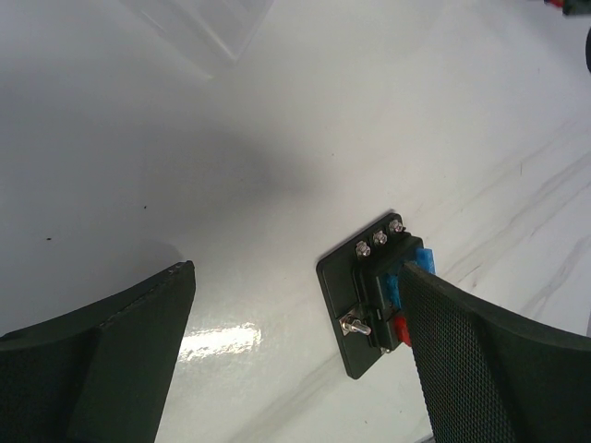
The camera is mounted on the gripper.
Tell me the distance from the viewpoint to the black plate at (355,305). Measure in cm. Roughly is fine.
21
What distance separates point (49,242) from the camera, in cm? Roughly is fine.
12
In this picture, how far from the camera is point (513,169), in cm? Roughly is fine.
33
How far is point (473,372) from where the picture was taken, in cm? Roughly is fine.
9
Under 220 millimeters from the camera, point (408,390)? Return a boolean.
false
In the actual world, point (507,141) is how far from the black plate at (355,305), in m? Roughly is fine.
0.22
